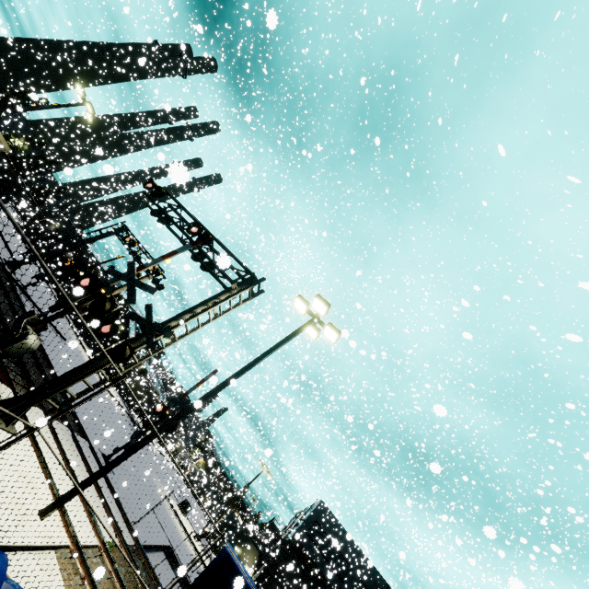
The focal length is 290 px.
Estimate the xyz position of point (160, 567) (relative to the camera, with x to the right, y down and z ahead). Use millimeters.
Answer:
(-7339, 14955, 16141)

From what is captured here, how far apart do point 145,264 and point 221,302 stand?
2952mm

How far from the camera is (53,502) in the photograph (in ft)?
24.0

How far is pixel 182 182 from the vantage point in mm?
2166

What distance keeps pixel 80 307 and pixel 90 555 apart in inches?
286

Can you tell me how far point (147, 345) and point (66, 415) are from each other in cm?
954

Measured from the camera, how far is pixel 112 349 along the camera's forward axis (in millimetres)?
9117

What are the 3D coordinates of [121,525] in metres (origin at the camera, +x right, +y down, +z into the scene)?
(-7.23, 9.61, 12.28)

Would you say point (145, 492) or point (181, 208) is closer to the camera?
point (181, 208)

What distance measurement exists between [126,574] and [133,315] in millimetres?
8948

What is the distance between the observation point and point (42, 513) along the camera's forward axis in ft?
23.5

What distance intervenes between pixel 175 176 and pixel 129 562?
308 inches

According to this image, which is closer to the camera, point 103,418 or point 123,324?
point 103,418

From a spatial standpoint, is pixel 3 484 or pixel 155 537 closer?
pixel 3 484

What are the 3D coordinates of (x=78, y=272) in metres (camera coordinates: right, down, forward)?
(-18.50, -1.85, 25.25)

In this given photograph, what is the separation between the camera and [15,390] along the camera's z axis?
32.0 ft

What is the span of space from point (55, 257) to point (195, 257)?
2213 inches

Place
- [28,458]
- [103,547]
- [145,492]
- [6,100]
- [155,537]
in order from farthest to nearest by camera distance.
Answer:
[6,100] → [145,492] → [155,537] → [103,547] → [28,458]

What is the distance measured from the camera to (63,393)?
1596cm

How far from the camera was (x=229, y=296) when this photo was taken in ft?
37.4

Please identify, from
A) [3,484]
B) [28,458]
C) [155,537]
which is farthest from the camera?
[155,537]

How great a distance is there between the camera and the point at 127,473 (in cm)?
1933

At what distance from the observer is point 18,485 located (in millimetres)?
7059
